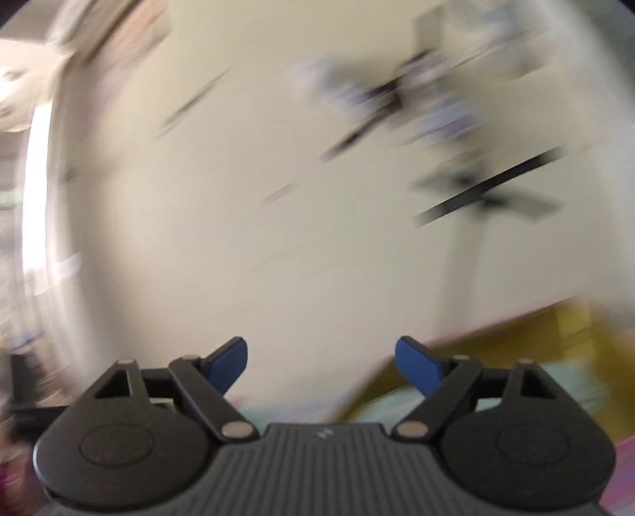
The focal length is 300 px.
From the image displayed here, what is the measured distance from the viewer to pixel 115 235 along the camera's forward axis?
0.799 metres

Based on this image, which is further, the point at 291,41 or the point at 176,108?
the point at 176,108

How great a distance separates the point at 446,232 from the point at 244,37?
0.621 meters

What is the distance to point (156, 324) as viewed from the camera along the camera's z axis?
2.493 feet

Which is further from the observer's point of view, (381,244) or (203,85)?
(203,85)

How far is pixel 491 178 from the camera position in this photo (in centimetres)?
37.6

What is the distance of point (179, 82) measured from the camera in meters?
0.600

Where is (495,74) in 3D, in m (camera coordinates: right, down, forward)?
(0.277, -0.326, 0.336)

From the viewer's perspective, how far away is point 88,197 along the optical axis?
0.816 m

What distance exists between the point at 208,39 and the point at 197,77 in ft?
0.403

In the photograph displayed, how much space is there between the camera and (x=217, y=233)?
60.6 centimetres

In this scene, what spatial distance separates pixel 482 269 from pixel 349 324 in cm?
24.0

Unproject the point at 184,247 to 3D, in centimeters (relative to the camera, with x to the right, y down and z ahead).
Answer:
(-33.7, -7.0, 65.7)

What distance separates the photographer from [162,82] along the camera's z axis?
0.626 meters

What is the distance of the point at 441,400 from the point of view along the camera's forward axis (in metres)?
0.067

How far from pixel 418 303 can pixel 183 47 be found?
89.6 centimetres

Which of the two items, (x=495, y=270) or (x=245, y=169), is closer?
(x=495, y=270)
